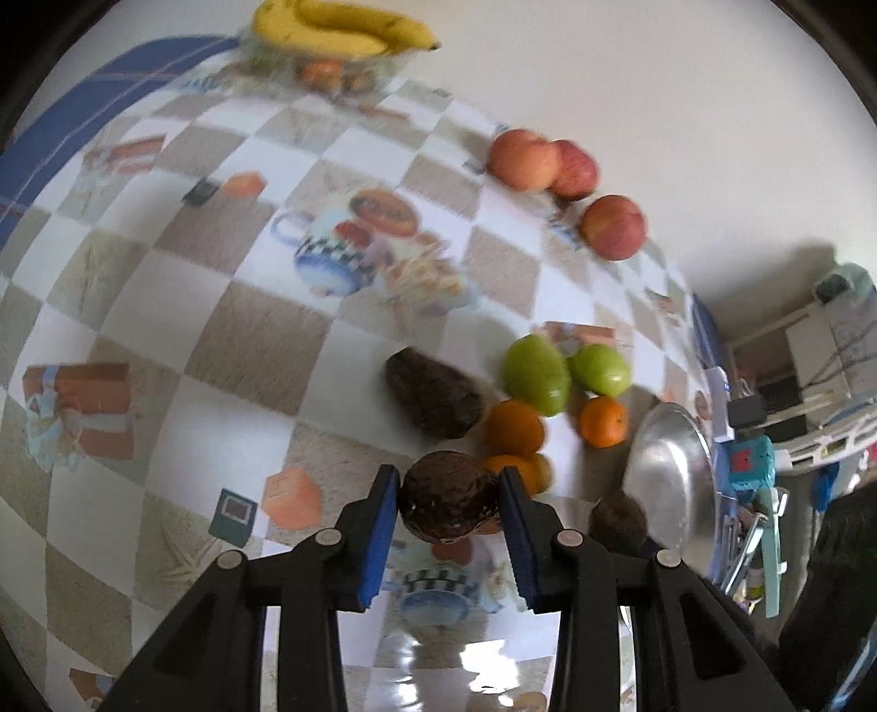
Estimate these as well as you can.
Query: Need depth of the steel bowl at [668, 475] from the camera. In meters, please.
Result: 0.300m.
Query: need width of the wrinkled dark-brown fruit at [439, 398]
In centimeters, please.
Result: 3.4cm.
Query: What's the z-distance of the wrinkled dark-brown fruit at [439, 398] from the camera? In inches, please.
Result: 6.6in.
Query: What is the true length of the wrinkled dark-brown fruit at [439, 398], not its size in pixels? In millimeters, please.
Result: 55mm.
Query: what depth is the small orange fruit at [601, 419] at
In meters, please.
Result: 0.226m.
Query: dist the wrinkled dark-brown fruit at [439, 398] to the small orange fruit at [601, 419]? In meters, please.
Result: 0.132m.
